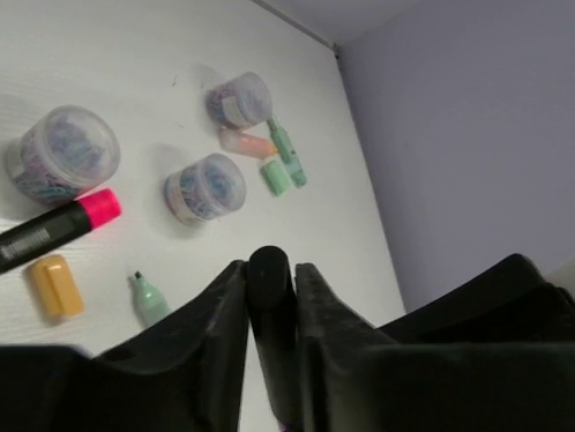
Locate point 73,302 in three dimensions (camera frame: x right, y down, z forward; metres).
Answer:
(-0.151, 0.061, 0.317)

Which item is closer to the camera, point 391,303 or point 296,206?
point 296,206

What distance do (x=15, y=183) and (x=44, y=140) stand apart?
5.2 centimetres

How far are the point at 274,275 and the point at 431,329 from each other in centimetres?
9.9

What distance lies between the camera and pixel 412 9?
0.873 metres

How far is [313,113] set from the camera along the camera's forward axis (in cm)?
74.1

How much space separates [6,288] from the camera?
0.976 ft

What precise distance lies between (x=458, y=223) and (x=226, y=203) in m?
0.538

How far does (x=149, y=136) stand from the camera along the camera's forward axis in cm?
43.9

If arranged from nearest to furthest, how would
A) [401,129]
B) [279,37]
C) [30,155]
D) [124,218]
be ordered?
[30,155]
[124,218]
[279,37]
[401,129]

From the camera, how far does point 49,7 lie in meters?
0.388

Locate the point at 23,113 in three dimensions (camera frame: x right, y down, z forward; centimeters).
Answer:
(-20.1, -7.8, 34.2)

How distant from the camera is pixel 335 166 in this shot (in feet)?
2.452

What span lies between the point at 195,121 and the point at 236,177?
0.101m

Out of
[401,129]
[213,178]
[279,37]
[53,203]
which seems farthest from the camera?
[401,129]

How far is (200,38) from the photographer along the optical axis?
55.2 cm

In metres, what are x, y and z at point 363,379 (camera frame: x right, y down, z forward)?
(0.006, 0.012, 0.033)

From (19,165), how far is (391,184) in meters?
0.702

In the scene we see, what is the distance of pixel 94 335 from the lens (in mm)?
336

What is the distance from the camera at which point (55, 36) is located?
1.266 feet

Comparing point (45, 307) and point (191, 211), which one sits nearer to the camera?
point (45, 307)

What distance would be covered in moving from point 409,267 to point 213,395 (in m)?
0.842

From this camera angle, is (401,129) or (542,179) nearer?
(542,179)
